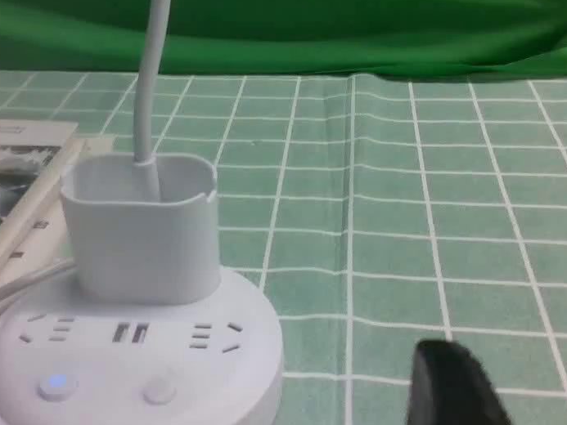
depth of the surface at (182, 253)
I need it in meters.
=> 0.34 meters
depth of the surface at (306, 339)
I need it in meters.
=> 0.37 meters
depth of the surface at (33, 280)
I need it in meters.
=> 0.39 meters
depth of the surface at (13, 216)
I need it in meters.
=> 0.41 meters
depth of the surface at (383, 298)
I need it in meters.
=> 0.40 meters
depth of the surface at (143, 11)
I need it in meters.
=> 0.62 meters
